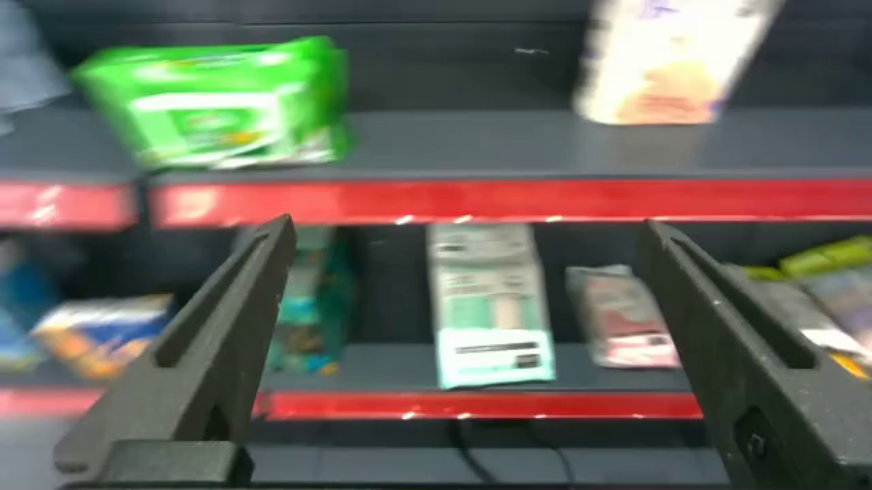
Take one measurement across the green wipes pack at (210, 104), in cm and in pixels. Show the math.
Real span ≈ 11.1 cm
Edges: (208, 47), (214, 168)
Span in pixels = √((214 − 208)² + (168 − 47)²) = 121 px
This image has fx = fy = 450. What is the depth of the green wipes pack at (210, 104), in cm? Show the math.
Depth = focal length × real span ÷ span in pixels = 450 × 11.1 ÷ 121 = 41.3 cm
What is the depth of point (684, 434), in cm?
103.3
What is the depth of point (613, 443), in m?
1.02
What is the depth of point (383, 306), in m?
0.88
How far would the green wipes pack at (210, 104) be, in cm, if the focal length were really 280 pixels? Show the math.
Depth = focal length × real span ÷ span in pixels = 280 × 11.1 ÷ 121 = 25.7 cm
